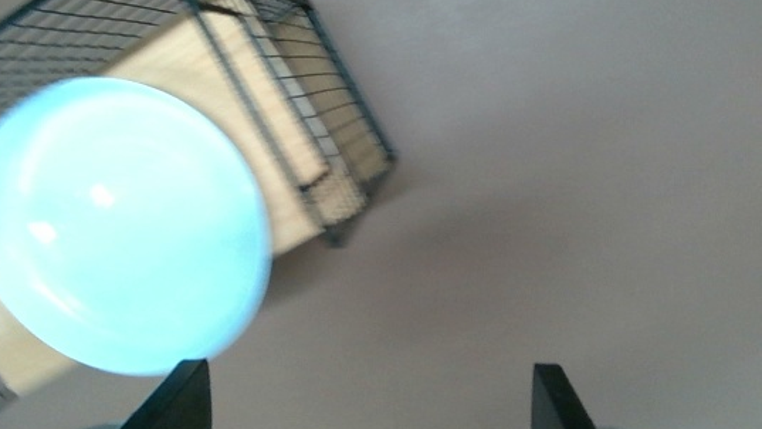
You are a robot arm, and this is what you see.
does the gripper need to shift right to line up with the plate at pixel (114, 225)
nope
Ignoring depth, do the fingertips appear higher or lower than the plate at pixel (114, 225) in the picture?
lower
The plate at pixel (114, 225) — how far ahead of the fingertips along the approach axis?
14.7 centimetres
